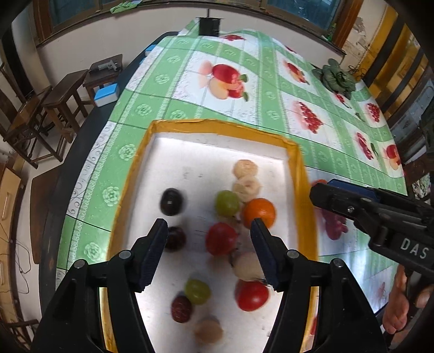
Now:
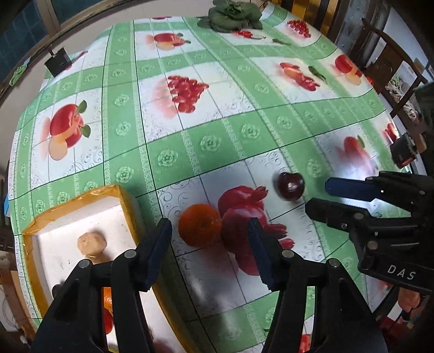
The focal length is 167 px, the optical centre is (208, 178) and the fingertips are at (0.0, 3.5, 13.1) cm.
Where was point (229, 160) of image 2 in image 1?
[330, 170]
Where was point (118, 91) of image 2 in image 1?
[269, 88]
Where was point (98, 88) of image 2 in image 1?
[255, 74]
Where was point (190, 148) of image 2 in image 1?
[314, 152]
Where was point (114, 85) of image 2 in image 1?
[266, 81]
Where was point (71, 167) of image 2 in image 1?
[227, 111]
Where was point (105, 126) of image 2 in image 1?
[259, 104]
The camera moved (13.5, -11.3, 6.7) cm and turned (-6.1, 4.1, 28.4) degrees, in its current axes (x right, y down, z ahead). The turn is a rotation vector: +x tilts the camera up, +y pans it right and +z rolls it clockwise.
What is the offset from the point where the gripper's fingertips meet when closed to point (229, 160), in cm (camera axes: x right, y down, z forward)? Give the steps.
In image 1: (330, 170)
Lens distortion: too large to triangulate
Depth: about 17.2 cm
Right of the camera = (x - centre x) * depth / focal length = (229 - 208) * 17.2 / 167 = 2.2 cm
Down from the camera = (y - centre y) * depth / focal length = (160 - 178) * 17.2 / 167 = -1.9 cm
Offset = (right, down, depth) - fingertips = (2.2, -1.9, 17.2) - (0.0, 3.5, 13.1) = (2.2, -5.4, 4.1) cm
Would the fingertips close on that exact spot? no
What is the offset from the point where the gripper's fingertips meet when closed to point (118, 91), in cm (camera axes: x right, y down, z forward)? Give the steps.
In image 1: (269, 88)
Lens distortion: too large to triangulate
Depth: about 21.0 cm
Right of the camera: about -14.1 cm
Down from the camera: about -13.5 cm
Offset = (right, down, depth) - fingertips = (-14.1, -13.5, 21.0) - (0.0, 3.5, 13.1) = (-14.1, -17.0, 7.9) cm
Would the fingertips close on that exact spot? no
